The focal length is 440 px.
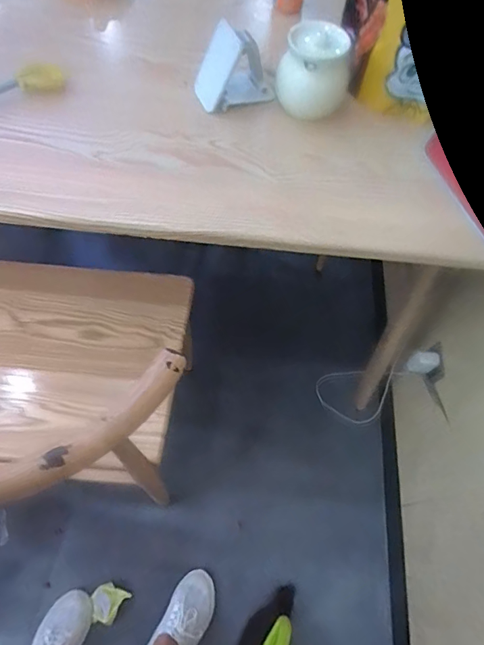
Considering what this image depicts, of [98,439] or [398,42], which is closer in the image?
[98,439]

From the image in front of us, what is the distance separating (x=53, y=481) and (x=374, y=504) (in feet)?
2.764

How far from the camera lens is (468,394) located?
2.644 ft

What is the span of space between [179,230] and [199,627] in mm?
866

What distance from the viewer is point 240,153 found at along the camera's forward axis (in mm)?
646

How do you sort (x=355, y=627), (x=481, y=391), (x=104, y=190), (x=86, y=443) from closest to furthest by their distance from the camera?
1. (x=86, y=443)
2. (x=104, y=190)
3. (x=481, y=391)
4. (x=355, y=627)

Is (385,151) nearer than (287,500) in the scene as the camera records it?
Yes

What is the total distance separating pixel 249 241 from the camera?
58.4 centimetres

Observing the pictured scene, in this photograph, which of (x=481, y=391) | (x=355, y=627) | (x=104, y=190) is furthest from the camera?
(x=355, y=627)

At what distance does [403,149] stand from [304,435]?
2.667ft

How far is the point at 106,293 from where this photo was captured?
2.954 feet

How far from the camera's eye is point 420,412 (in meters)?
0.985

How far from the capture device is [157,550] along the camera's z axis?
104.6 cm

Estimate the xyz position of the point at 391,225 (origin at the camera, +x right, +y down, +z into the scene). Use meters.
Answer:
(0.203, -0.132, 0.599)

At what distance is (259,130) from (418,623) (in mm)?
992

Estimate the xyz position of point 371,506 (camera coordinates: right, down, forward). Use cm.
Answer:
(31.2, 44.2, 106.0)

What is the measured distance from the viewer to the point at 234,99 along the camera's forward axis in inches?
26.21

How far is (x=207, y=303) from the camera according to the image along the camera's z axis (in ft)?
4.760

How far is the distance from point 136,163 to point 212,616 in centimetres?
97.6

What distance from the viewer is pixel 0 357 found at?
0.824 meters

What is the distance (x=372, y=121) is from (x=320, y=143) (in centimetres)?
9.6

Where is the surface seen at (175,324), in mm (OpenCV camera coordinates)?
(-131, 5, 868)

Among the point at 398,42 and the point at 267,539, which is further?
the point at 267,539
